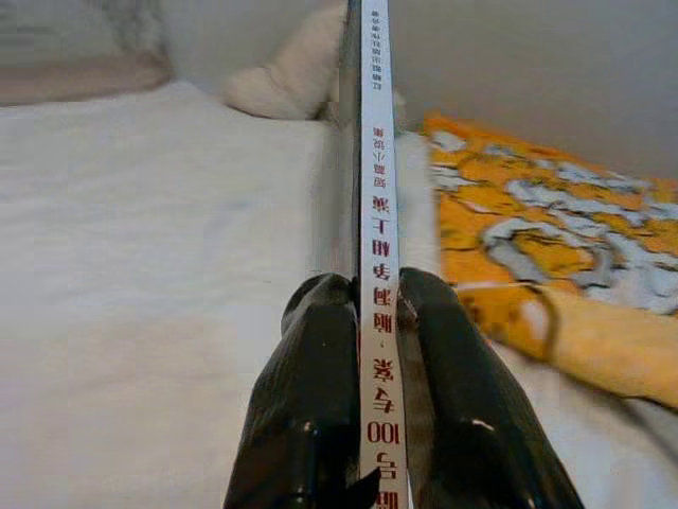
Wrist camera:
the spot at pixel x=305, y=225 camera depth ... 56.3 centimetres.
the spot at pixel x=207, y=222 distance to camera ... 52.6 centimetres.
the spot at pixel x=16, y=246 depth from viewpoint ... 41.3 centimetres.
